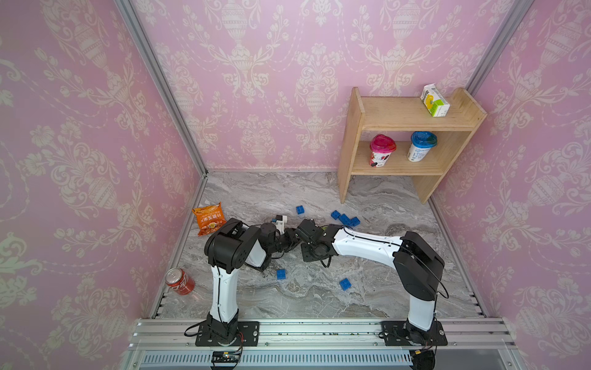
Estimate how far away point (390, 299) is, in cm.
82.3
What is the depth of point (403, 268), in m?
0.469
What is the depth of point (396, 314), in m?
0.792
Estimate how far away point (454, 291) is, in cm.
84.3
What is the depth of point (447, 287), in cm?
84.5
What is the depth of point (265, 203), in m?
1.097
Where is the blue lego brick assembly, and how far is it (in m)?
(354, 221), 1.008 m
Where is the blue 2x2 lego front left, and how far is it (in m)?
(282, 274), 0.862 m
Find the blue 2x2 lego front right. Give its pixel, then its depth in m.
(345, 284), 0.838 m
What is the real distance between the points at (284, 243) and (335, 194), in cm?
39.1
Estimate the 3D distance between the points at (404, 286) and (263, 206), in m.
0.722
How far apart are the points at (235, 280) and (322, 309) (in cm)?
36.2
